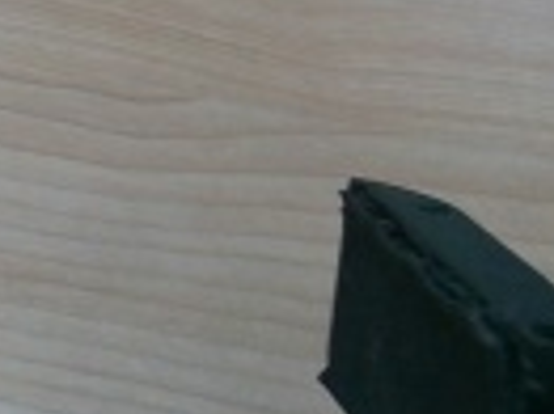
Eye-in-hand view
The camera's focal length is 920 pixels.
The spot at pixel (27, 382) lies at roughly 154 millimetres from the camera.
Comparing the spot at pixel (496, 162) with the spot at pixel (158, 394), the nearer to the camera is the spot at pixel (158, 394).
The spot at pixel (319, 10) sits 220 millimetres from the camera.
